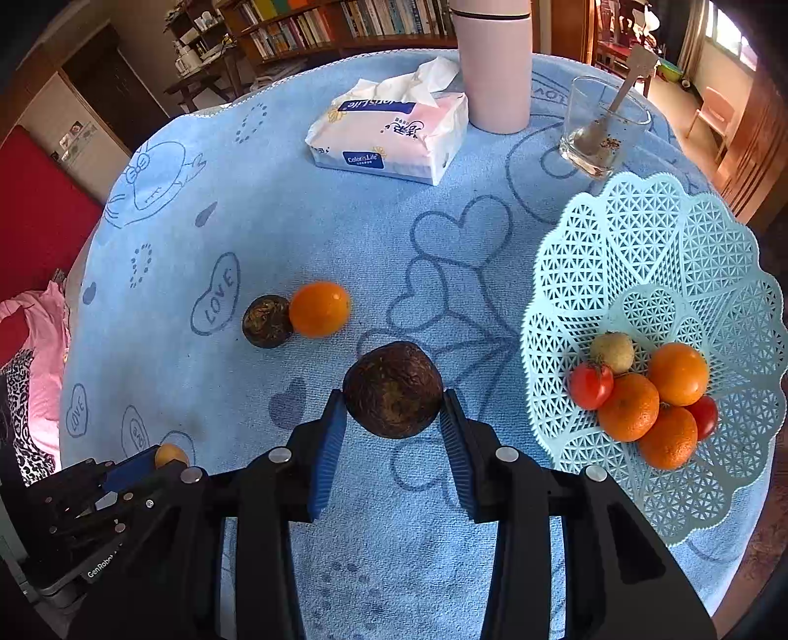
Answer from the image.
> What's the distance from my viewpoint to the orange at (628, 414) in centimeters?
I'd say 11.7 cm.
> Can you estimate how wide the dark fruit at (392, 390) actually is in centimeters?
Something like 3.8 cm.
> Which is the closer of the two, the dark fruit at (392, 390) or the blue cloth at (220, 214)?
The dark fruit.
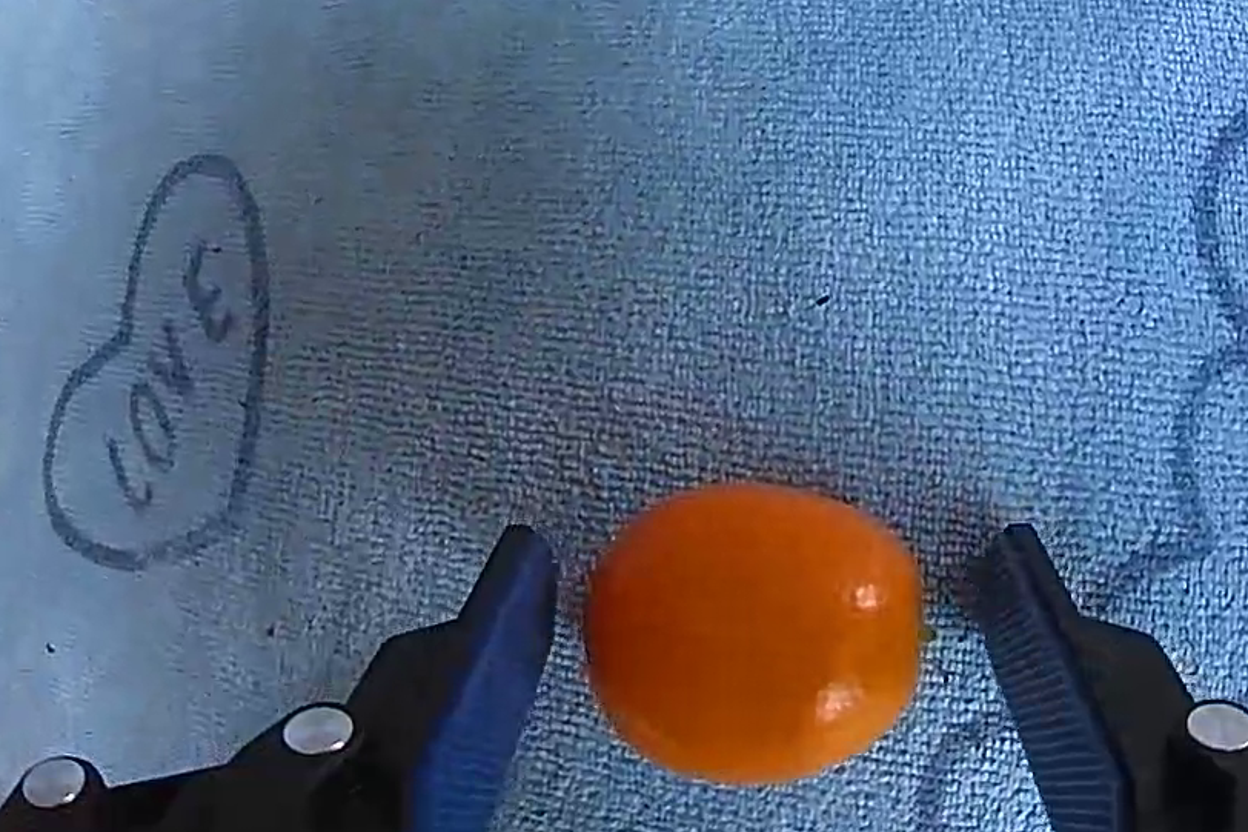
> What's the distance from my viewpoint to the cloth at (278, 117) in centimeters?
I'd say 16.0 cm.
> Can you estimate how wide the orange at (749, 617) actually is in centimeters?
Something like 3.9 cm.
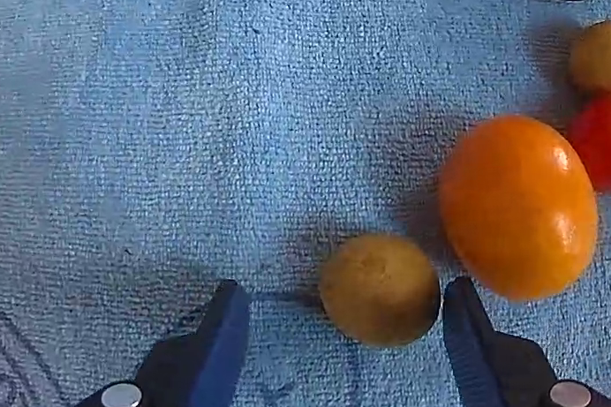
> What's the distance from my viewpoint to the orange fruit at (515, 190) in centimeters?
I'd say 11.3 cm.
> Can you estimate how wide the small tan-yellow round fruit at (377, 286) actually is in centimeters?
Something like 2.7 cm.
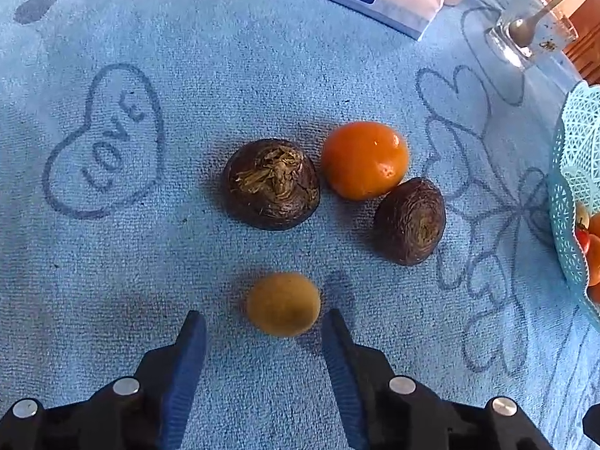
> What's the distance from my viewpoint to the dark brown wrinkled fruit at (272, 186) in centimeters?
I'd say 13.6 cm.
> Can you estimate how wide the dark brown wrinkled fruit at (272, 186) actually is in centimeters?
Something like 3.9 cm.
